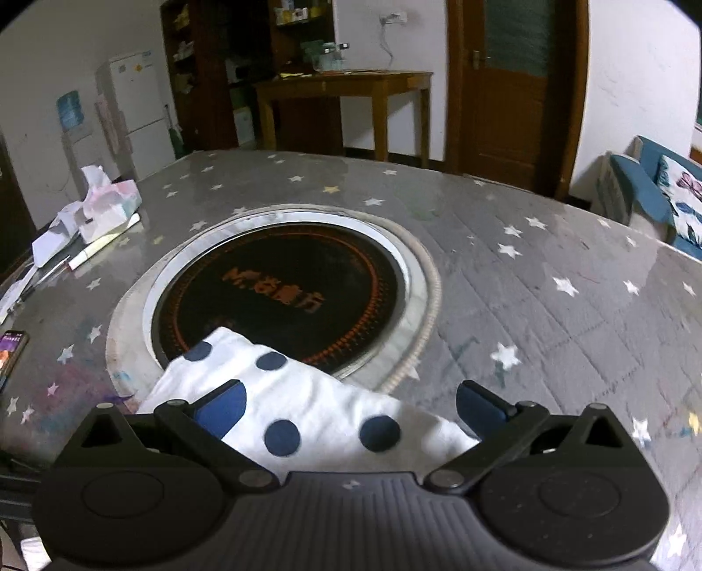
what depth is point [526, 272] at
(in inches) 11.1 in.
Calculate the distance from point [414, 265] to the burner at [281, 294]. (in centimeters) 12.6 cm.
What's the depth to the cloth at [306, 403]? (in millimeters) 169 mm.
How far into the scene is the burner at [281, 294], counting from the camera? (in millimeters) 285 mm.
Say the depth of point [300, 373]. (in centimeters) 18.6 cm.
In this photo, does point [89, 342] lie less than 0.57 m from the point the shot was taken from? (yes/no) Yes.
